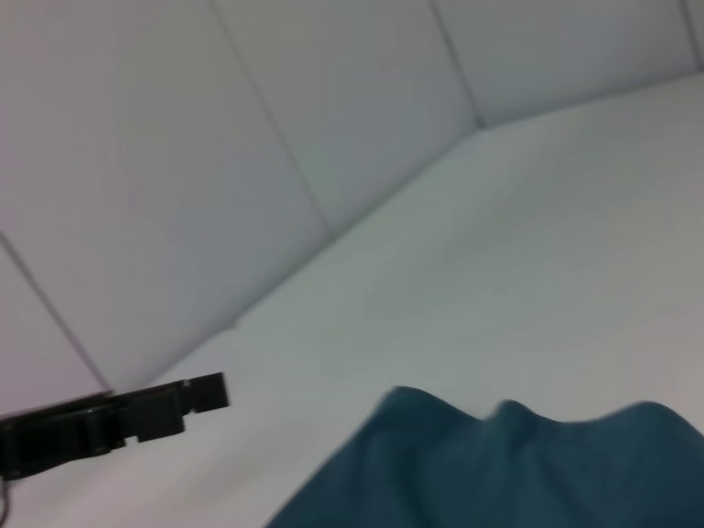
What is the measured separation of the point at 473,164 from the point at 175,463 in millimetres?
615

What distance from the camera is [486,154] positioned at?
100.6 cm

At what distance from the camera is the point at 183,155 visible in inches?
32.83

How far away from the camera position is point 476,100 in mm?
1138

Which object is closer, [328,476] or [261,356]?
[328,476]

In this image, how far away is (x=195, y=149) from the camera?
2.769ft

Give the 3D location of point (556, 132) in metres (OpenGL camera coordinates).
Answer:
(0.280, 0.190, -0.947)

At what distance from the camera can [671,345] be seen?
0.420 meters

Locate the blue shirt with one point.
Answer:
(495, 463)

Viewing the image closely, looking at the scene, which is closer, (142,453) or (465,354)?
(465,354)

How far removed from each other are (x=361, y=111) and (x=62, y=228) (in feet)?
1.518

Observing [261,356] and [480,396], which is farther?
[261,356]

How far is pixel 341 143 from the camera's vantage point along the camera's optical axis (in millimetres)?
988

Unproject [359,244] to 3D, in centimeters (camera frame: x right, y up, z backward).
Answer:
(0.2, 3.0, -90.1)

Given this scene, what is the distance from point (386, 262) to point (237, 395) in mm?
244

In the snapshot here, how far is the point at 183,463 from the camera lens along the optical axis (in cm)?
58.2

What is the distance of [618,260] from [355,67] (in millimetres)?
576

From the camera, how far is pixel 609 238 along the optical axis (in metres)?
0.587
